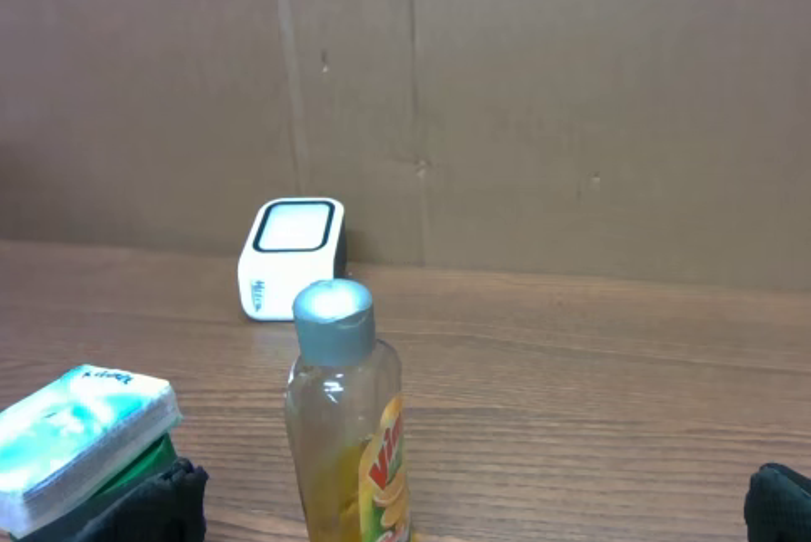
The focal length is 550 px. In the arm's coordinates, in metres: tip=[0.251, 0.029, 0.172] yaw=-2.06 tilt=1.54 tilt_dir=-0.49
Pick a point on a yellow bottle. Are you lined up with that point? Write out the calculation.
Yellow bottle: at (342, 400)
Spot straight below the gripper: below the picture
Gap right in the picture ≈ -0.058 m
Gap up in the picture ≈ 0.104 m
Picture right, in the arm's axes = (cos(yaw), sin(yaw)) = (cos(-2.06), sin(-2.06)) = (-0.470, -0.883)
Picture up, in the arm's axes = (-sin(yaw), cos(yaw)) = (0.883, -0.470)
Move = gap right × picture right + gap up × picture up = -0.058 × (-0.470, -0.883) + 0.104 × (0.883, -0.470) = (0.119, 0.002) m
New position = tip + move = (0.251, 0.029) + (0.119, 0.002) = (0.370, 0.031) m
Distance to move = √(0.119² + 0.002²) = 0.119 m
Lined up (within 0.02 m)? 0.119 ≥ 0.02, so no
